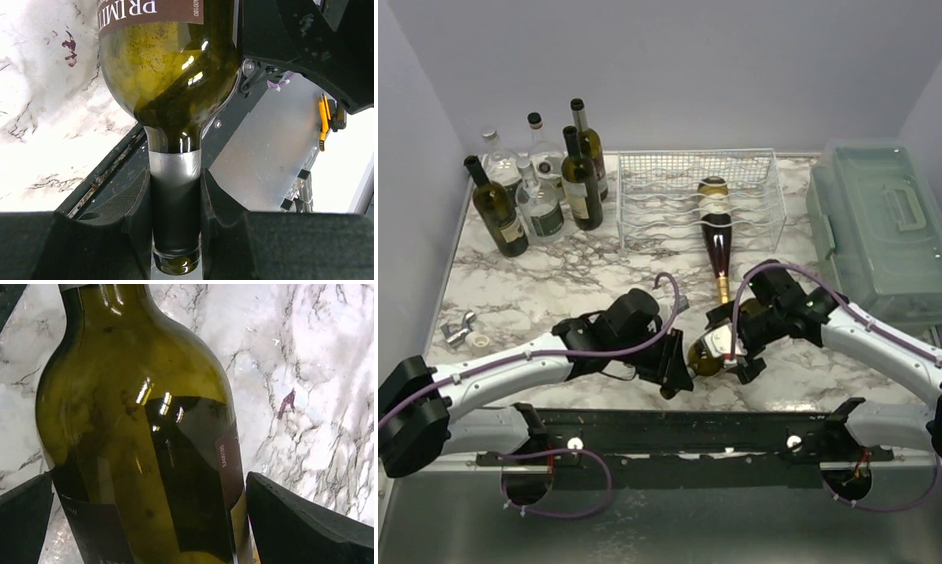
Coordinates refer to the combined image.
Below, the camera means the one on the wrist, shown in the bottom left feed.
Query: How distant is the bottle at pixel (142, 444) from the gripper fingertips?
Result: I'd put it at 5.5 cm.
